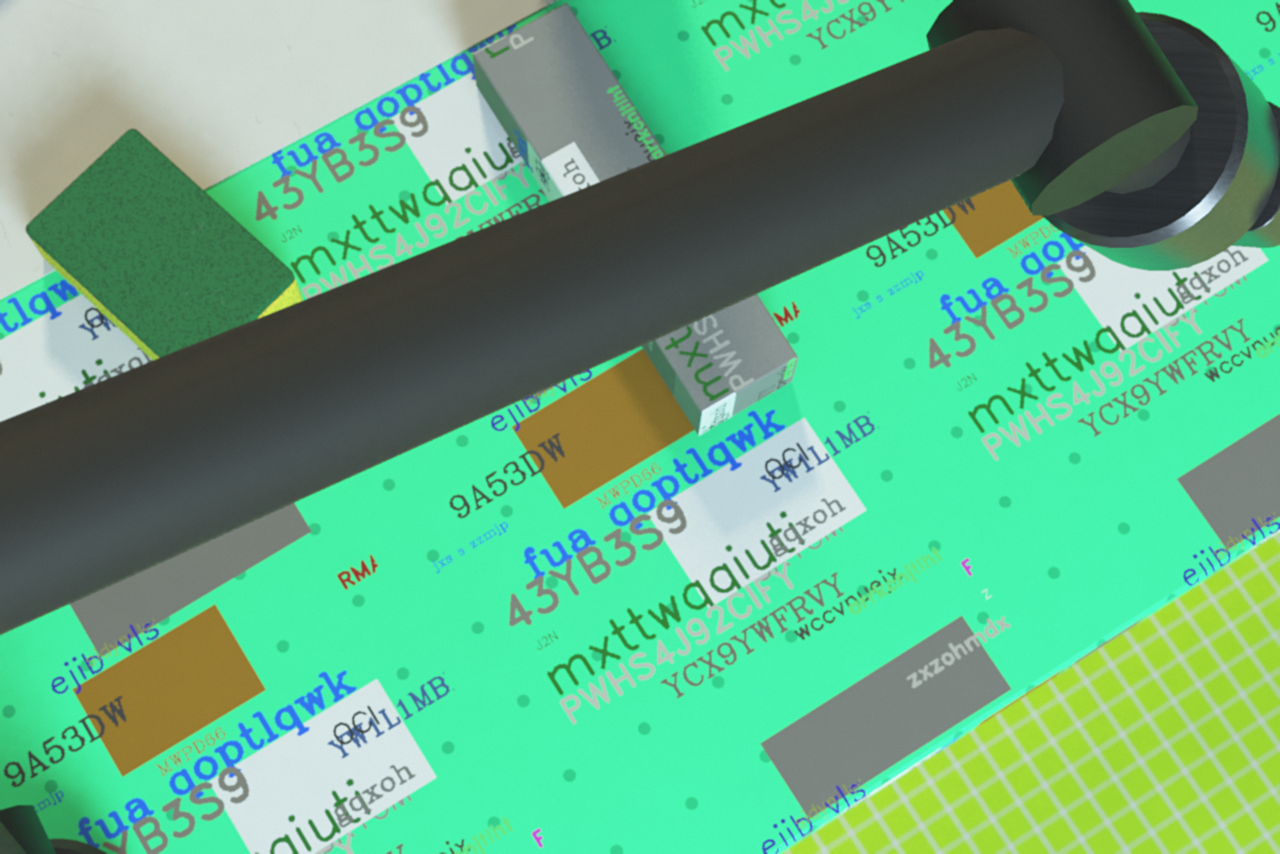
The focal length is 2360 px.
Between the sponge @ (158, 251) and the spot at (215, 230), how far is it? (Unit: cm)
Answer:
2.6 cm
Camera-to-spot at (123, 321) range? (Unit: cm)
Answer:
99.5 cm
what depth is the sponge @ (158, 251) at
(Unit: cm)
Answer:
100.3 cm
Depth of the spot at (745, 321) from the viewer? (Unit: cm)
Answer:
99.8 cm
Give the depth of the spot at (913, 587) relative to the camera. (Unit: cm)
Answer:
100.5 cm
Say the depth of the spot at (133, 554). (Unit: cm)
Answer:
49.7 cm
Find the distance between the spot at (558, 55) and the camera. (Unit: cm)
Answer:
103.0 cm
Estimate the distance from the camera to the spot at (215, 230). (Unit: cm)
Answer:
100.6 cm
